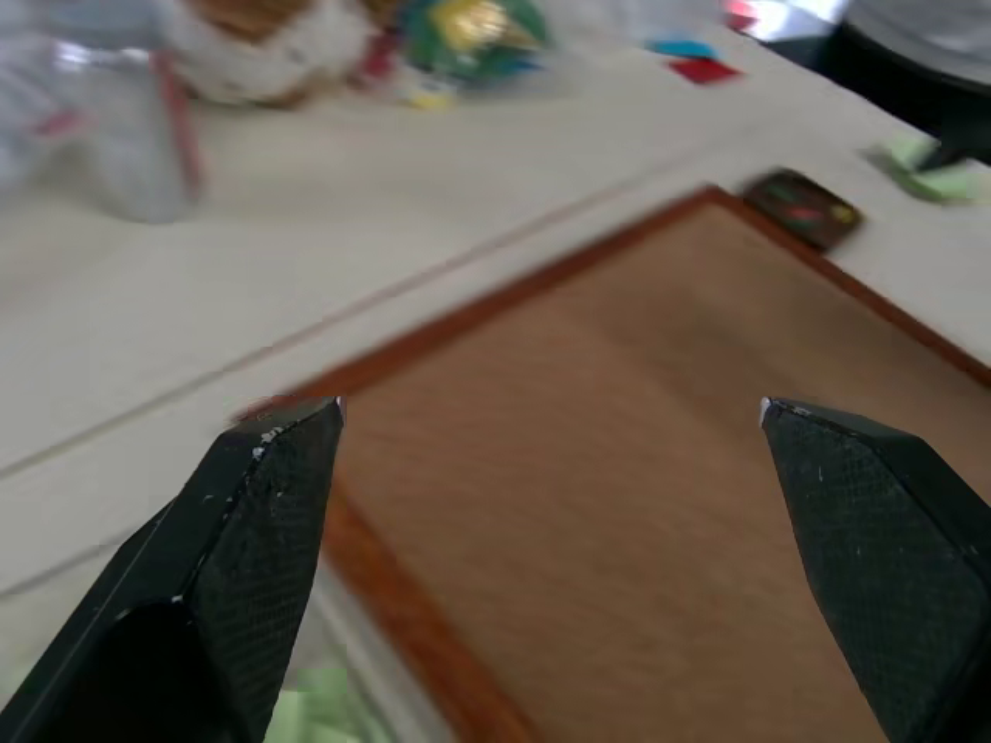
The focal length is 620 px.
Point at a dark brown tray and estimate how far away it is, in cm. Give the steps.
Pixel: (798, 205)
Edges: (756, 180), (847, 236)
Size in the image = sqrt((847 - 756)**2 + (236 - 180)**2) = 107 px
Real size ~ 8.1 cm
Distance = focal length * real size / size in the image = 620 * 8.1 / 107 = 46.9 cm
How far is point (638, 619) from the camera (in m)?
0.25
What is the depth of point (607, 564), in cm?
25.9
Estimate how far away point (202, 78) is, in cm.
35.0
